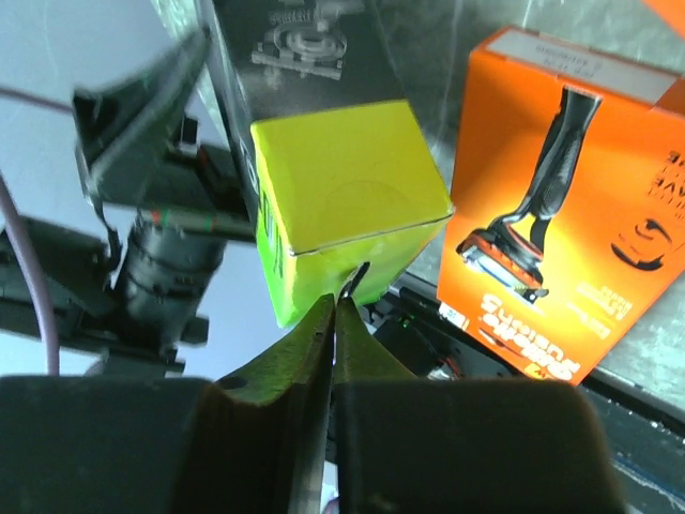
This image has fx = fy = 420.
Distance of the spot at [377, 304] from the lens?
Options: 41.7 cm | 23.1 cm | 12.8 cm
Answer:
41.7 cm
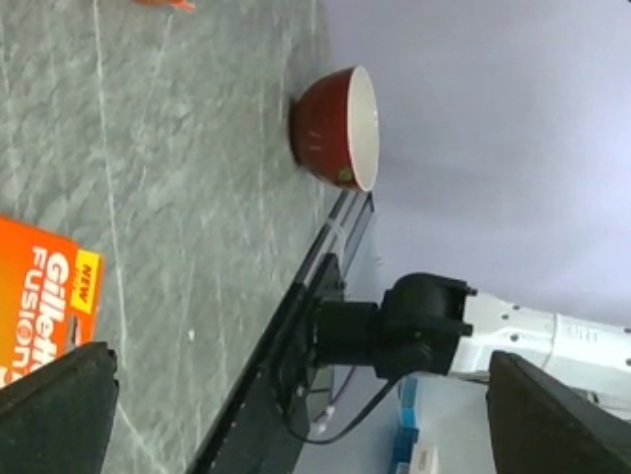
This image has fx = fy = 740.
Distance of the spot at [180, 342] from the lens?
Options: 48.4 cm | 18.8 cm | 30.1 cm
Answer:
48.4 cm
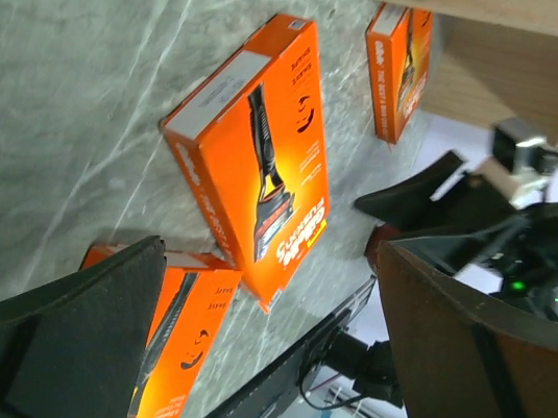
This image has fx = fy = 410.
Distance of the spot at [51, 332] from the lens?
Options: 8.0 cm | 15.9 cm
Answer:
8.0 cm
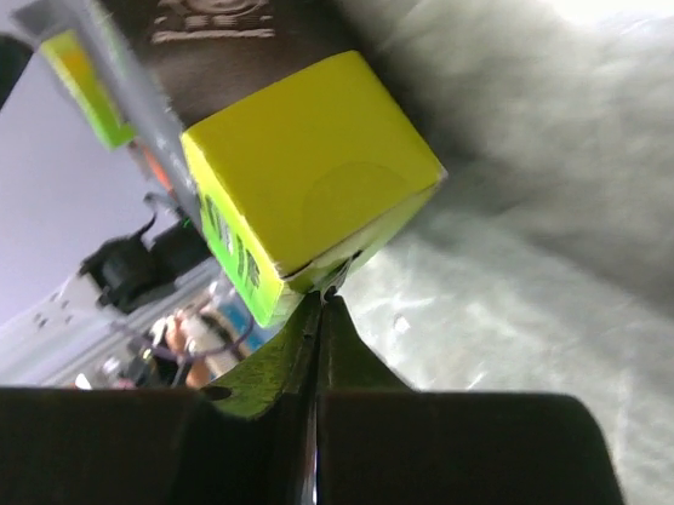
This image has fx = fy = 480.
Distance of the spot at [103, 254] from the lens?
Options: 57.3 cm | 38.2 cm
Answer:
57.3 cm
